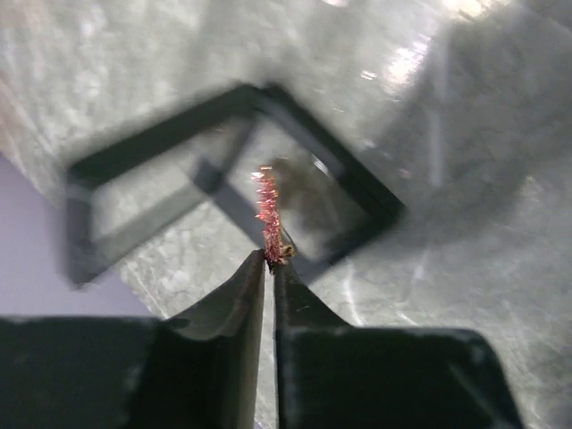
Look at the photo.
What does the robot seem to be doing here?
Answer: It seems to be holding a small, thin, reddish glittery item in its gripper above a dark open frame.
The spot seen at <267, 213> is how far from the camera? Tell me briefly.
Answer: 14.3 cm, roughly.
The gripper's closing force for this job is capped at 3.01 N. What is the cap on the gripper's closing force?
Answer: The closing force is capped at 3.01 N.
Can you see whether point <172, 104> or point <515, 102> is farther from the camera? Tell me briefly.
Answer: Farther: point <172, 104>
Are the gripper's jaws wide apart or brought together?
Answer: The jaws are brought together, with their tips nearly touching.
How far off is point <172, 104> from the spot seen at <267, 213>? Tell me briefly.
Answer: Close to 7.3 cm.
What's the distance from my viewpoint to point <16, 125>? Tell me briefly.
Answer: It's roughly 27.9 cm from the lens.
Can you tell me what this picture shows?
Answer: A dark gripper holds a small reddish, sparkly item over a blurry black open frame, with a mottled grey surface behind it.
